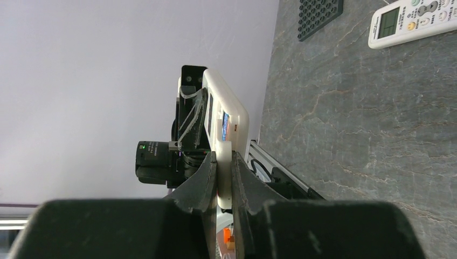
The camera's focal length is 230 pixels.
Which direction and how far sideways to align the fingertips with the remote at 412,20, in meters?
0.200 meters to the right
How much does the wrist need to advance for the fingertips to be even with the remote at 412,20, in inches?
~6.5 inches
